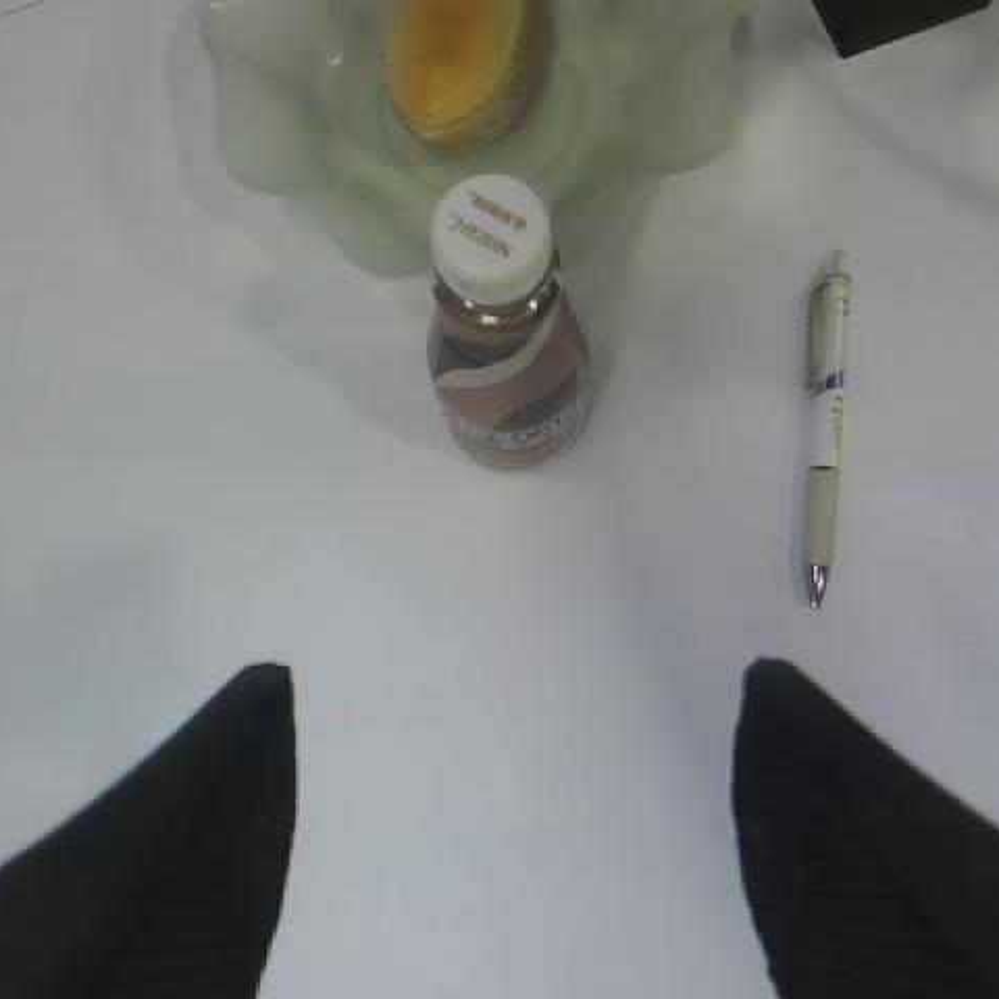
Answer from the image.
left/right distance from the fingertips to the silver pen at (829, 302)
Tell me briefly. 0.133 metres to the right.
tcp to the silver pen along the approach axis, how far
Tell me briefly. Something like 0.317 metres.
